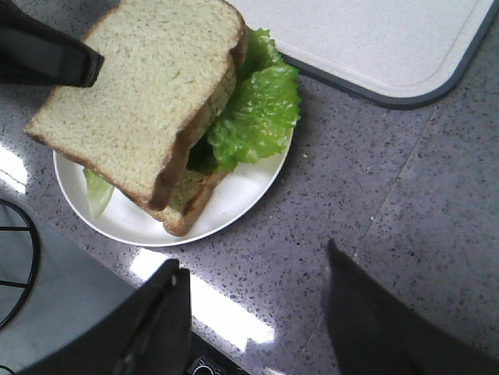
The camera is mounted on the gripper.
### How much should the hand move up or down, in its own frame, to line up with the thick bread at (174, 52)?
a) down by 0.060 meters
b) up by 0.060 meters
b) up by 0.060 meters

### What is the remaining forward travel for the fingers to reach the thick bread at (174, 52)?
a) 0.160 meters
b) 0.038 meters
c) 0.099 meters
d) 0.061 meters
a) 0.160 meters

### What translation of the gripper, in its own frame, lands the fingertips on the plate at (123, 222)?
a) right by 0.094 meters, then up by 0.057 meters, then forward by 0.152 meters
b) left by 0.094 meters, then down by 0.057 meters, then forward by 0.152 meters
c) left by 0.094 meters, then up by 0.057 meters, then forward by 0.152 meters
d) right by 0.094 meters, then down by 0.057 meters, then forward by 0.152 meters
b) left by 0.094 meters, then down by 0.057 meters, then forward by 0.152 meters

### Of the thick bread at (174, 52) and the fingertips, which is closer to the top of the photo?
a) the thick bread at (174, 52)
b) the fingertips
a) the thick bread at (174, 52)

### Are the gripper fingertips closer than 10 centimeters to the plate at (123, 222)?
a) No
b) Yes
a) No

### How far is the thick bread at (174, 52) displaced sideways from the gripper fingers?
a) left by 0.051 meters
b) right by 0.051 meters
a) left by 0.051 meters

